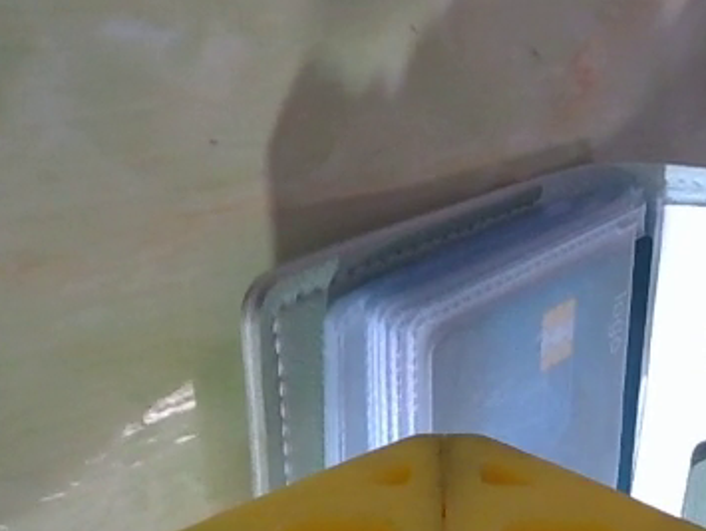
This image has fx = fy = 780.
farthest of the spot at 281,78 and the spot at 575,319: The spot at 575,319.
more remote of the spot at 563,138 and the spot at 132,416: The spot at 563,138.
farther of the spot at 504,518 and the spot at 235,333: The spot at 235,333.
the spot at 382,502 depth value: 77 mm.
the spot at 382,502 / the spot at 132,416 distance: 38 mm.
